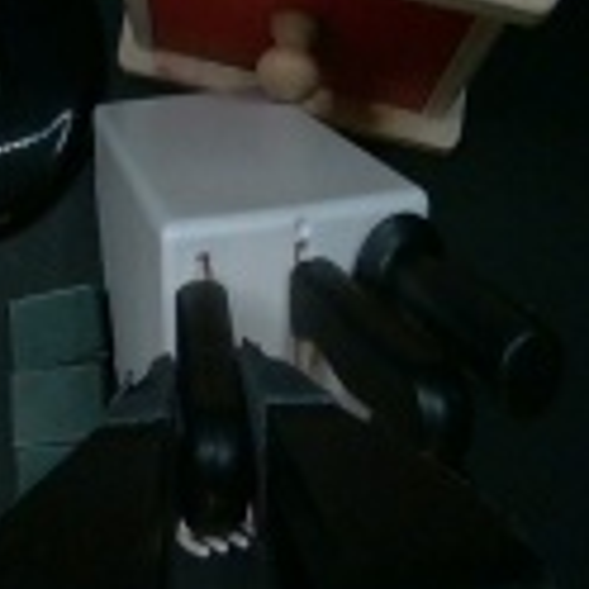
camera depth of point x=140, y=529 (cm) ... 8.5
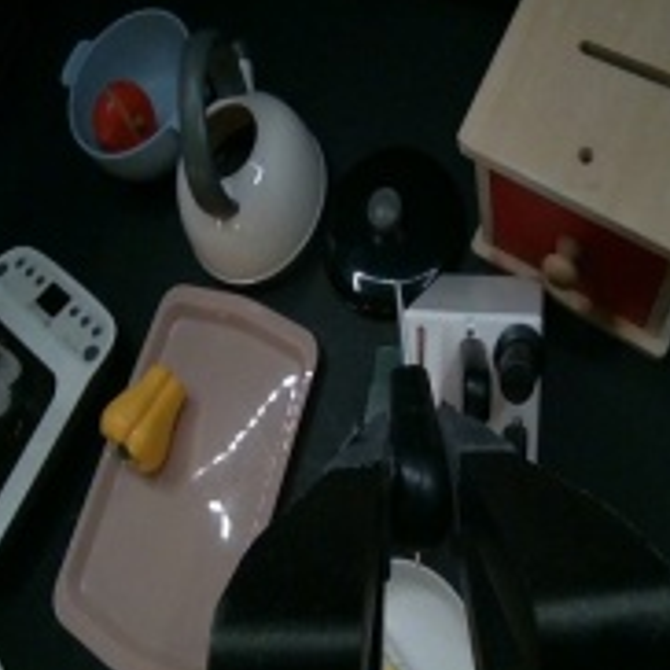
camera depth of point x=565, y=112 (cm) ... 33.9
